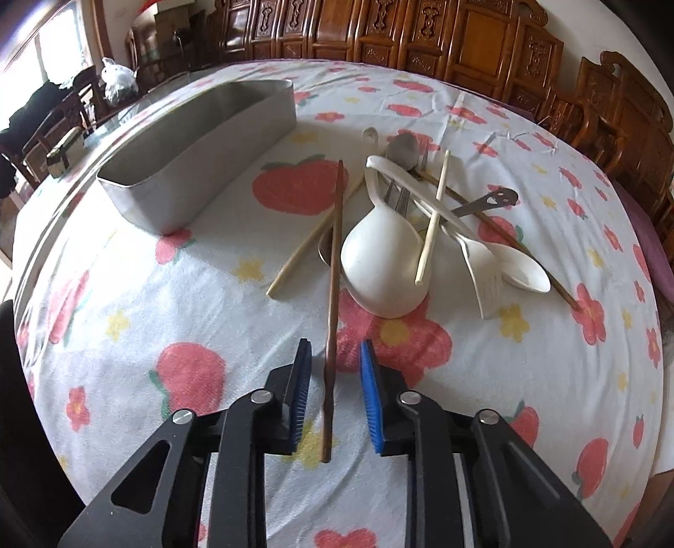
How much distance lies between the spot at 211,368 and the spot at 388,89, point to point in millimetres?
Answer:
463 mm
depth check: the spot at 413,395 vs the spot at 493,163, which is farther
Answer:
The spot at 493,163
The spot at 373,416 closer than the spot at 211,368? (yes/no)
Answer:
Yes
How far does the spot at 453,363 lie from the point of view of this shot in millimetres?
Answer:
126 mm
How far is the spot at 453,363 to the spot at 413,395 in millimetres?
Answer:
62 mm
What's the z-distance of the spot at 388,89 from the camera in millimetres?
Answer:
344 mm
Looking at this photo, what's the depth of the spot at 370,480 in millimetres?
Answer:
97 mm
